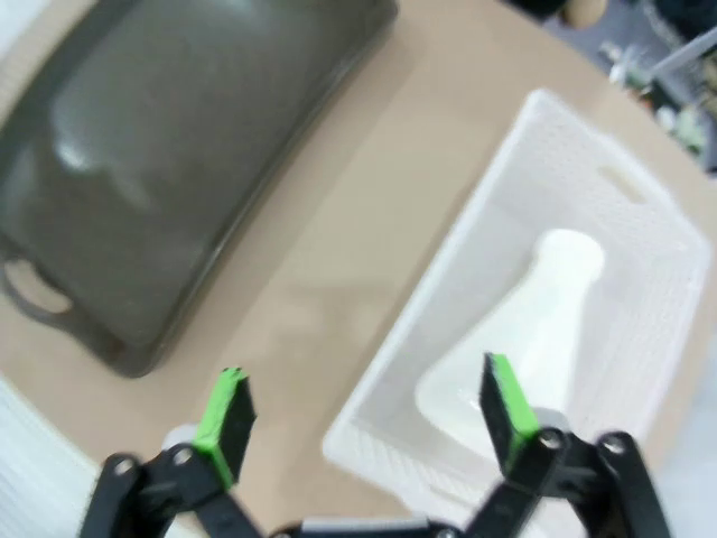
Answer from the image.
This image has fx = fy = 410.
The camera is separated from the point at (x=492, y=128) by 330 millimetres.
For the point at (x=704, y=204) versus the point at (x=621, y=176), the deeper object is the point at (x=704, y=204).
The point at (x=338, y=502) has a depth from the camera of 299 millimetres.
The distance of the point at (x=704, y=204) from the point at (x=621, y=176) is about 212 millimetres.
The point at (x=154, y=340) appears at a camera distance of 294 millimetres.
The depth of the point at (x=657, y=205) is 268 millimetres.
